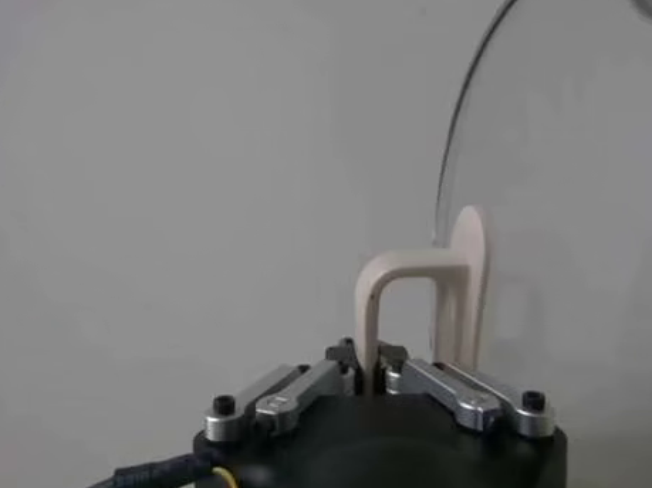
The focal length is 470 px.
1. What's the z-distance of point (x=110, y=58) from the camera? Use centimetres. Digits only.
56.6
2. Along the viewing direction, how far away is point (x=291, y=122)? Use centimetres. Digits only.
56.1
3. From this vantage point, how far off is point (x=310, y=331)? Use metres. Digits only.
0.648
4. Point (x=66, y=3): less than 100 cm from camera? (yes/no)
Yes.
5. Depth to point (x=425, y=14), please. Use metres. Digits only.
0.504
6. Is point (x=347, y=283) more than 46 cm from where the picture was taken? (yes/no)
Yes.
